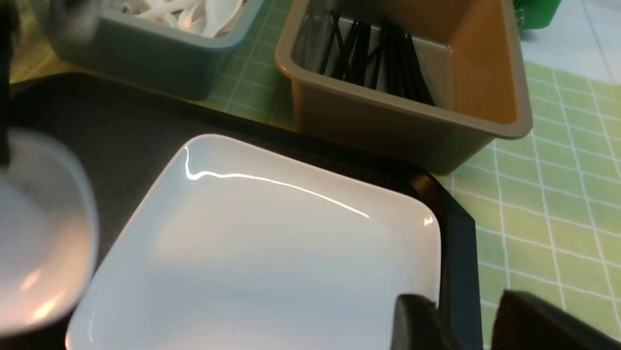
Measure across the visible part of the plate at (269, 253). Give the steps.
Physical size ≈ 26.1 cm
Opposite edges: (104, 260), (440, 260)
Size in the image = 440 - 104 = 336 px
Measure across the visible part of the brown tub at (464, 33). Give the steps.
Physical size ≈ 21.4 cm
Opposite edges: (292, 86), (526, 86)
Size in the image = 526 - 292 = 234 px
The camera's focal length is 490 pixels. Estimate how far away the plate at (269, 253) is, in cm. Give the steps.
Depth = focal length × physical size / size in the image = 490 × 26.1 / 336 = 38.1 cm
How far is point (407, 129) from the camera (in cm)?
43.0
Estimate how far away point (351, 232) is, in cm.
41.6
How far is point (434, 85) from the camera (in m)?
0.583
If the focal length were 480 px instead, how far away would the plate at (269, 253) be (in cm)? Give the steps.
Depth = focal length × physical size / size in the image = 480 × 26.1 / 336 = 37.3 cm
